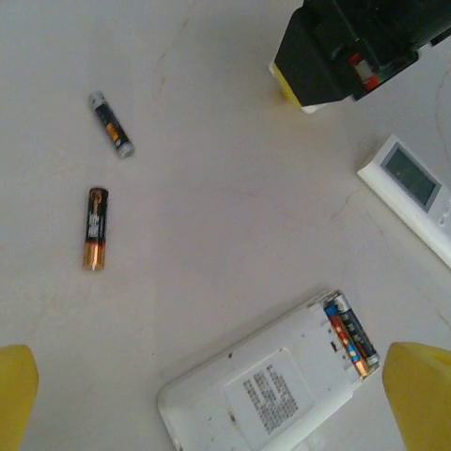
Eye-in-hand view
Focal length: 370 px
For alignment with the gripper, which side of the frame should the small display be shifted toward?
Left.
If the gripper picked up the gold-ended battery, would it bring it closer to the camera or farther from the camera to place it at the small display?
Farther.
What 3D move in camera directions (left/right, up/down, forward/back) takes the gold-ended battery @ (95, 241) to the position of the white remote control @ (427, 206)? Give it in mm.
Right: 219 mm, up: 22 mm and forward: 90 mm.
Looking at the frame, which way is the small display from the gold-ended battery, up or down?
Up.
